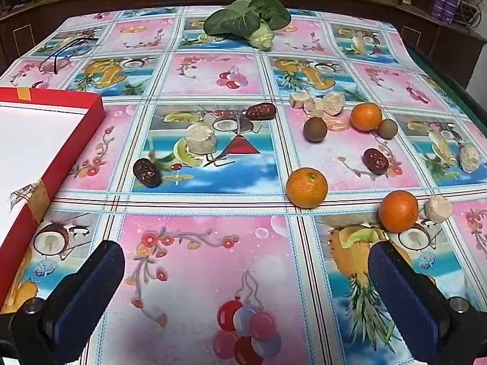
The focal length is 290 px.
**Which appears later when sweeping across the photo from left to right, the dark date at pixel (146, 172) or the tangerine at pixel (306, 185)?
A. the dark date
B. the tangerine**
B

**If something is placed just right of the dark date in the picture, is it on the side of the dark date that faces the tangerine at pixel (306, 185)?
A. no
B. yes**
B

